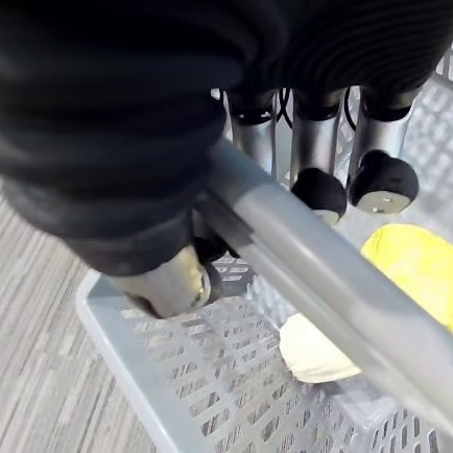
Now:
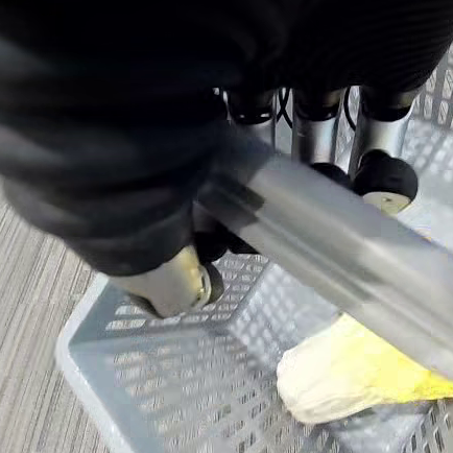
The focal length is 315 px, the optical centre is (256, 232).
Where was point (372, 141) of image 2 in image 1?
on the gripper
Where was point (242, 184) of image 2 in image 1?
moved
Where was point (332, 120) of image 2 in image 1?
on the gripper
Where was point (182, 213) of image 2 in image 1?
on the gripper
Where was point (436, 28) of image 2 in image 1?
on the gripper
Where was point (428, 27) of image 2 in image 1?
on the gripper
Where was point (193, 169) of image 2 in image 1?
on the gripper
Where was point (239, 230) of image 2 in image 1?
on the gripper
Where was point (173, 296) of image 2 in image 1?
on the gripper
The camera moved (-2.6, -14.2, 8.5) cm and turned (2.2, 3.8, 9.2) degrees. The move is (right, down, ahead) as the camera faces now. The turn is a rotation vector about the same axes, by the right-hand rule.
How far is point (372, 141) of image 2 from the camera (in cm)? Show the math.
Same point in image 1: it moves with the camera, so can't triangulate
Depth ≈ 11.7 cm
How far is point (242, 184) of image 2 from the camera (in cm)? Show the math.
Same point in image 1: it moved, so can't triangulate
Depth ≈ 8.1 cm
